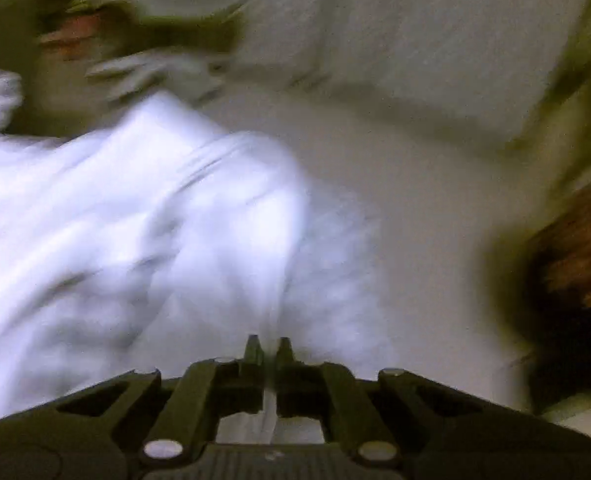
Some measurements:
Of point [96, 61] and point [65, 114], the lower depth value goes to point [65, 114].
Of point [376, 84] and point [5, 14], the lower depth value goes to point [5, 14].
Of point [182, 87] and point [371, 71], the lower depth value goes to point [182, 87].
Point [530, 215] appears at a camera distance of 1.3 meters.
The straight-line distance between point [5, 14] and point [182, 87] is 0.9 meters.
